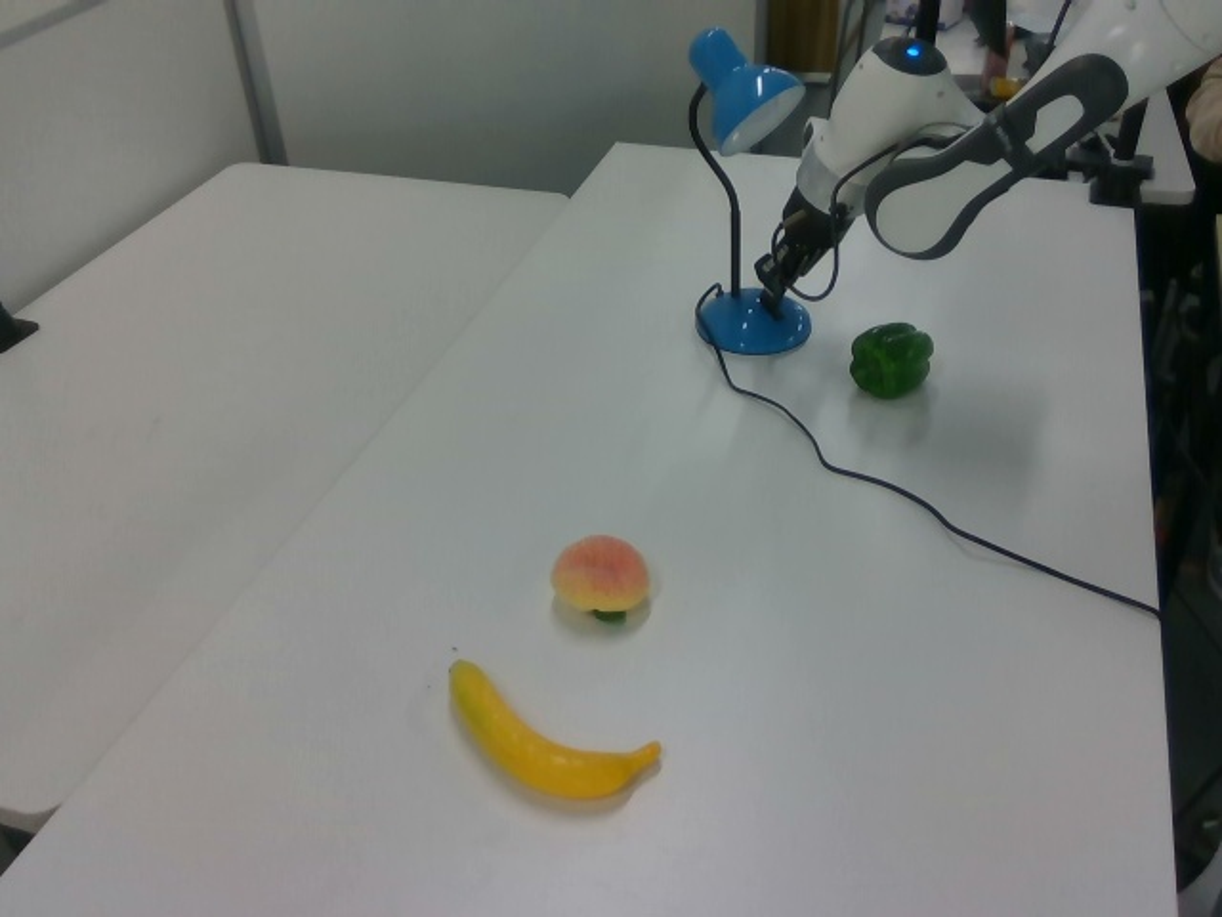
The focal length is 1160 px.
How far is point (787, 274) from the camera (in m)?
1.325
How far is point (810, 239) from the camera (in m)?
1.258
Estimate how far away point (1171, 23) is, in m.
0.928
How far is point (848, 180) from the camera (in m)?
1.183
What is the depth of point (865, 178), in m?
1.179
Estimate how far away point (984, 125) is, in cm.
101.8
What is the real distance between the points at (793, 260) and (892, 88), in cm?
24.7
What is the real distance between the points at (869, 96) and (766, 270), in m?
0.233
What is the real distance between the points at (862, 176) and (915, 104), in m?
0.094
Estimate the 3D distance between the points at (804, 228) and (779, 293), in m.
0.122
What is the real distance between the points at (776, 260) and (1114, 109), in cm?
40.2
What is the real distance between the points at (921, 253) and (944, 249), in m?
0.021
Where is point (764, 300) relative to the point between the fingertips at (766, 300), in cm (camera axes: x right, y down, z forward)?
-0.4, 0.2, -1.6
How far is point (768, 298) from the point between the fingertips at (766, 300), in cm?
2.3
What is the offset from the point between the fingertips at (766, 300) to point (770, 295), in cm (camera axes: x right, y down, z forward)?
0.1, -0.3, -2.8
